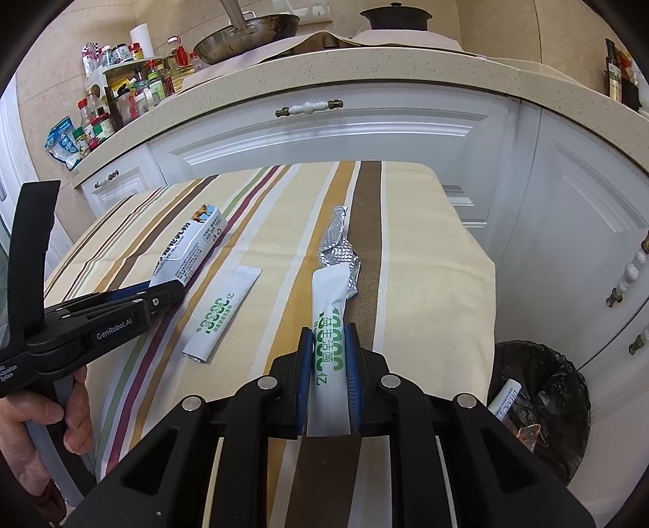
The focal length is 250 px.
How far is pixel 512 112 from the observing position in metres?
0.31

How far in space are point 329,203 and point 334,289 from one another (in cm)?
14.6

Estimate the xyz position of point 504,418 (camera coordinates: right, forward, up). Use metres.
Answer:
(0.268, 0.257, -0.220)

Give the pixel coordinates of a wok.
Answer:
[247, 36]

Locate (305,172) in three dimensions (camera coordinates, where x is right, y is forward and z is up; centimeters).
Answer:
(-3.2, 33.4, 14.4)

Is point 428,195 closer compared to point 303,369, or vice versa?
point 303,369

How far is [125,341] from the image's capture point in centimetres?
9.7

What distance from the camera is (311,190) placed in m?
0.29

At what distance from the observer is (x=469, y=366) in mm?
118

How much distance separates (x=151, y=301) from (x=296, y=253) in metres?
0.12

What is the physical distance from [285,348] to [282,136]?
1.362 feet

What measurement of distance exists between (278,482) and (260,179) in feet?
1.18

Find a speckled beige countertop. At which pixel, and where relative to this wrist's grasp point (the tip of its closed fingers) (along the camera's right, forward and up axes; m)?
[365,77], offset (0.060, 0.183, 0.356)

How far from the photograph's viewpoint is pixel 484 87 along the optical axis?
281 mm

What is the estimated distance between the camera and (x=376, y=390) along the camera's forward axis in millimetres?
76

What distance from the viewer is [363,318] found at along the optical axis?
0.15m

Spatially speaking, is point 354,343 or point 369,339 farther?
point 369,339

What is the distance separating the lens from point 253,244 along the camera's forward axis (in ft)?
0.74

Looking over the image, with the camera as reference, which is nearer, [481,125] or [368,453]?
[368,453]
